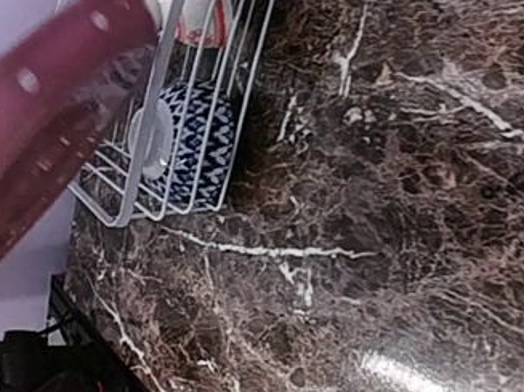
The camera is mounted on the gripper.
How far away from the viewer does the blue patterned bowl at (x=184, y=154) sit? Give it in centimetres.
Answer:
43.3cm.
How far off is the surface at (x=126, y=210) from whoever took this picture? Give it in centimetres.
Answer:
39.0cm.
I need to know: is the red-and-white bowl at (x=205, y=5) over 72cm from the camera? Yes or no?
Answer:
No.
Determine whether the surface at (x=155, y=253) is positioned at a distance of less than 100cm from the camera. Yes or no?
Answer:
Yes.
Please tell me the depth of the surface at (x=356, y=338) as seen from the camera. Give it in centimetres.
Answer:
36.4cm.
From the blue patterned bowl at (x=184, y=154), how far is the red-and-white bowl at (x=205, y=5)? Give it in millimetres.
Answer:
117mm.
